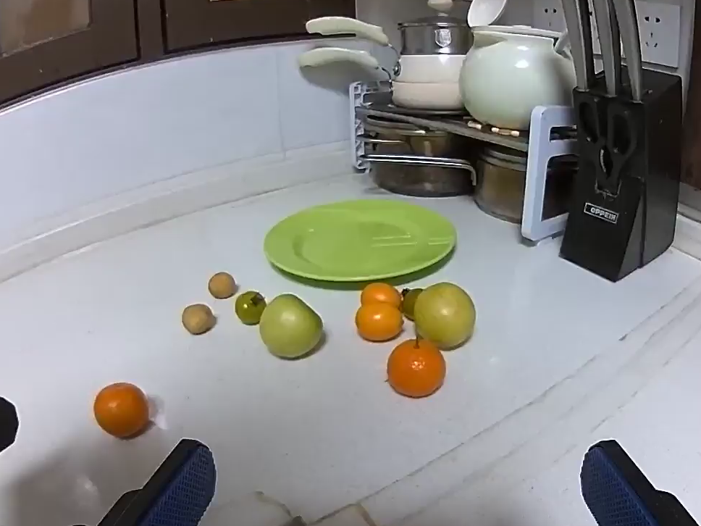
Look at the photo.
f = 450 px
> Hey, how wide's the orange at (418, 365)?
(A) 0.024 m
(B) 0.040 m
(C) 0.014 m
B
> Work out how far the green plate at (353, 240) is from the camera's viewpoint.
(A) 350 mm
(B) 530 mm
B
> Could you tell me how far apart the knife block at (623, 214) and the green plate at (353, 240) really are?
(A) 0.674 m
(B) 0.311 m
B
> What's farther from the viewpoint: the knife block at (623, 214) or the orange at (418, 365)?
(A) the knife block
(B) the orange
A
